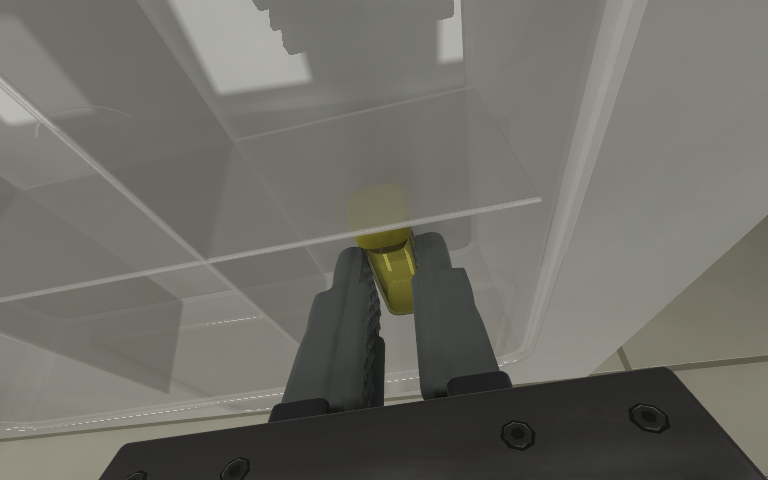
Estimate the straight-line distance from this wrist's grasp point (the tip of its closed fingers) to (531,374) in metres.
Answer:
0.312

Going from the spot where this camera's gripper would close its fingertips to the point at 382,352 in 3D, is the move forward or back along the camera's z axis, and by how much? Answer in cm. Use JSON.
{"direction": "back", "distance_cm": 2.6}

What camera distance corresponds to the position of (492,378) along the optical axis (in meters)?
0.076

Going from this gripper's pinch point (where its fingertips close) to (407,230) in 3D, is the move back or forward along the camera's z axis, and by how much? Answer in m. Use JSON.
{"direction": "back", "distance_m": 0.027}

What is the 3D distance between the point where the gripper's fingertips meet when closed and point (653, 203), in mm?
125

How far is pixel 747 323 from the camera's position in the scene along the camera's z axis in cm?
122.2

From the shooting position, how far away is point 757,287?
4.212ft

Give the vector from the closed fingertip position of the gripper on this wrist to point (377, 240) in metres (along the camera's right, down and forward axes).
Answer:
(-0.007, -0.012, -0.028)

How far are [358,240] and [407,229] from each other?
0.054ft

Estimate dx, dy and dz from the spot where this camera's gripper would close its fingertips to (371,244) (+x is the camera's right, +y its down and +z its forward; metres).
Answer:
(-0.009, -0.011, -0.026)

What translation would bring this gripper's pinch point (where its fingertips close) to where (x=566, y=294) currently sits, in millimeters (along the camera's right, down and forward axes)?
(113, 23, 97)

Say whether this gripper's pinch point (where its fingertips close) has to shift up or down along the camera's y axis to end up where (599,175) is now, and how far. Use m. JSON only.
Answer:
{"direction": "up", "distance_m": 0.039}

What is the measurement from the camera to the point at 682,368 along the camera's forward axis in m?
1.169

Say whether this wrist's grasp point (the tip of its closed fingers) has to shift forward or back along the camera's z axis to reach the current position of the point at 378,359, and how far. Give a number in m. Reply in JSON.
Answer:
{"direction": "back", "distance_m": 0.030}

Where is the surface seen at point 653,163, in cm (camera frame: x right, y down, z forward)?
(10.9, -3.1, 15.6)

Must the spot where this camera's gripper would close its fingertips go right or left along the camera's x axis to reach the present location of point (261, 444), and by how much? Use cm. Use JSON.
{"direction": "left", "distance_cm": 2.5}

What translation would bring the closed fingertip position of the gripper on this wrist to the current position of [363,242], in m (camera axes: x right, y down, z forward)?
(-0.012, -0.011, -0.027)

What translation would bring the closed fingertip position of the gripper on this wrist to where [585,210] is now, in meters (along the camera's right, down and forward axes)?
(0.088, -0.026, 0.025)
